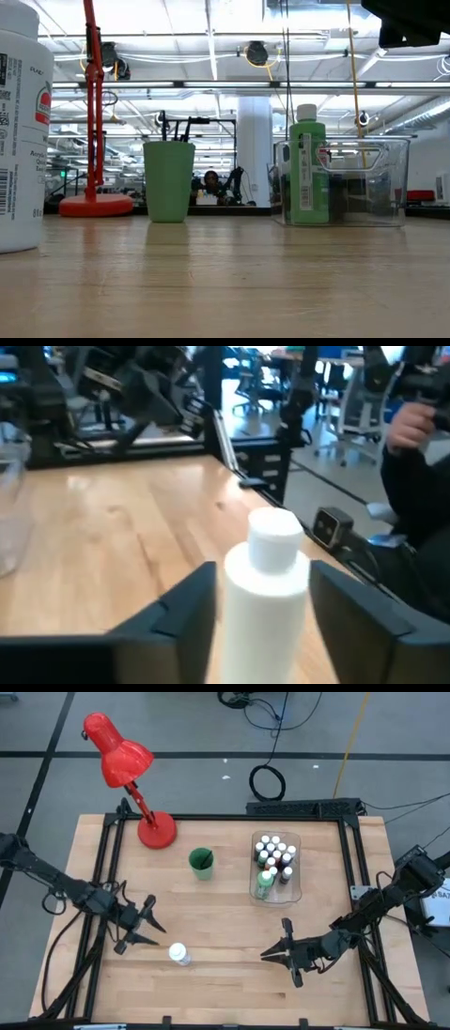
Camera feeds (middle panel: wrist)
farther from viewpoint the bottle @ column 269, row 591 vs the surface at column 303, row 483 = surface at column 303, row 483
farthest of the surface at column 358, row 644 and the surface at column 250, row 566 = surface at column 250, row 566
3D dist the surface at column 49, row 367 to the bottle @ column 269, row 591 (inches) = 25.0
